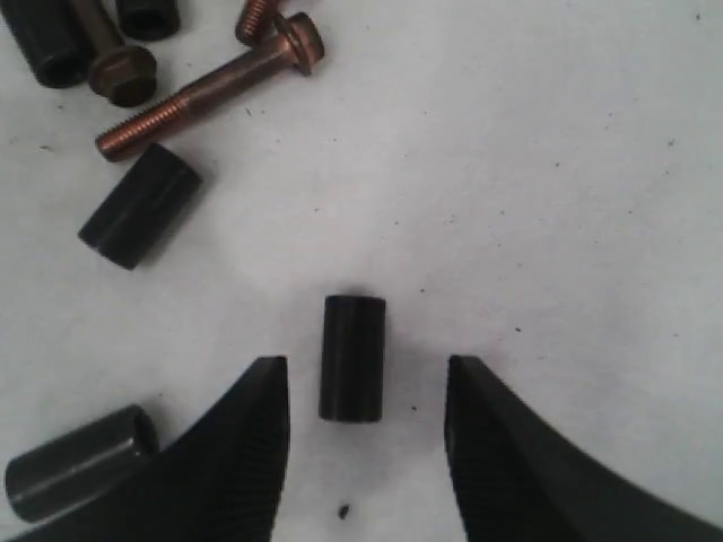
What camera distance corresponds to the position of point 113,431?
5.48 inches

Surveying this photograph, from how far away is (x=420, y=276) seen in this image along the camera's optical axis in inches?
6.44

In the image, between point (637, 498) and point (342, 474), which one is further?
point (342, 474)

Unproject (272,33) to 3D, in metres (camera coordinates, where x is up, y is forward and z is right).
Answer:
(0.062, 0.164, -0.026)

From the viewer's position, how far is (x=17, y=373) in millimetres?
153

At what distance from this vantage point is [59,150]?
0.160 m

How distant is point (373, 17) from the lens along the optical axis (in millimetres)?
172

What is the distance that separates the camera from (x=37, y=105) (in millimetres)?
161

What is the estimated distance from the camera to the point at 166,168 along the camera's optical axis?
0.488 feet

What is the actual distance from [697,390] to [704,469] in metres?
0.022

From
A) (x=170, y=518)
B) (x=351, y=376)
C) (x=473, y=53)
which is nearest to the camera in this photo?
(x=170, y=518)

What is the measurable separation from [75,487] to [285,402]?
6.5 cm

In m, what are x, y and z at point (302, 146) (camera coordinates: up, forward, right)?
(0.030, 0.166, -0.018)

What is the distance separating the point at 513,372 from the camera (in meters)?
0.163

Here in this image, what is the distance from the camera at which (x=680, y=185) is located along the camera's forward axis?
0.565 feet

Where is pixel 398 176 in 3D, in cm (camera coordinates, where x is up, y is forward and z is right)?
(2.1, 16.7, 1.1)

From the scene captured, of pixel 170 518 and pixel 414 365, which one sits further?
pixel 414 365

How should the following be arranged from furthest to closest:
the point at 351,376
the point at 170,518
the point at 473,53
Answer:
the point at 473,53 → the point at 351,376 → the point at 170,518

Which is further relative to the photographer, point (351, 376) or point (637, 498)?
point (351, 376)

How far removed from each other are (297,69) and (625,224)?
0.109m

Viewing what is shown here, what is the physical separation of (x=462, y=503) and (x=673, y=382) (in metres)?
0.094

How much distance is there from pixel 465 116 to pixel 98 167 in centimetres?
10.9

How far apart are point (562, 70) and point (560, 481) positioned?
0.452 ft
